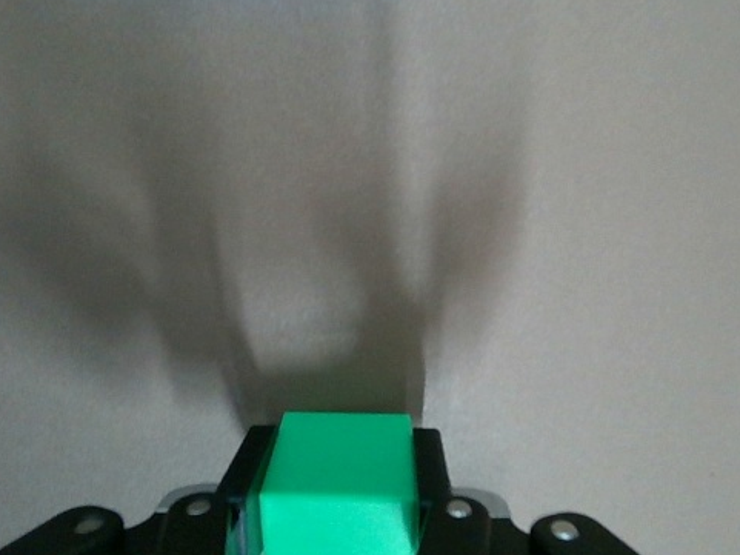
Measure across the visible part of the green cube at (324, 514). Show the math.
Real size ≈ 3.3 cm
Edge pixels: (259, 514), (417, 514)
Size in pixels = 417 − 259 = 158 px
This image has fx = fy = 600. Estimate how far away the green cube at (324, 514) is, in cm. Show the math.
Distance from the camera = focal length × real size ÷ size in pixels = 600 × 3.3 ÷ 158 = 12.5 cm
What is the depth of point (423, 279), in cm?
15.3
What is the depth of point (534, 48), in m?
0.136
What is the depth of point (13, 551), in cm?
10.1
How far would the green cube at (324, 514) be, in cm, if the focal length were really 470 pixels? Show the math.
Distance from the camera = focal length × real size ÷ size in pixels = 470 × 3.3 ÷ 158 = 9.8 cm
